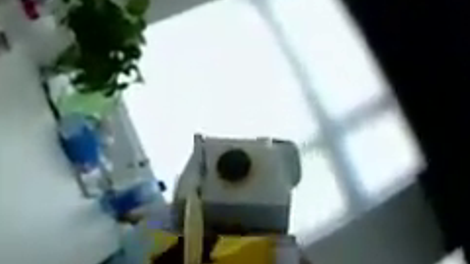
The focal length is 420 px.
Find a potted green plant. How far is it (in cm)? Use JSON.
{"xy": [106, 20], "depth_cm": 115.6}
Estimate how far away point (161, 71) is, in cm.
265.0
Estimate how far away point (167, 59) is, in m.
2.674
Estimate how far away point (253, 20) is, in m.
2.816
